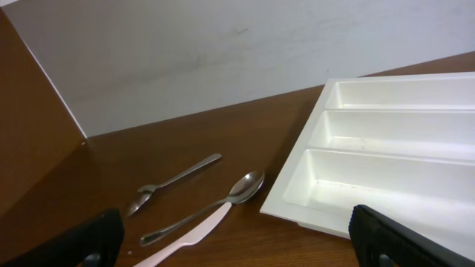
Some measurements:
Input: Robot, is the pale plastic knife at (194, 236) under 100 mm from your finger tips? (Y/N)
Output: N.
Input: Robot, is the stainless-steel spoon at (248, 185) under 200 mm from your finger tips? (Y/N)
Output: N.
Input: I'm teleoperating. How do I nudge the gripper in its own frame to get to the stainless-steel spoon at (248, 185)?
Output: Right: 14 mm, down: 147 mm, forward: 210 mm.
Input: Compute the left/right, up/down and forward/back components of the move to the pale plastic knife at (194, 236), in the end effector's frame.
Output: Left: 55 mm, down: 177 mm, forward: 144 mm.
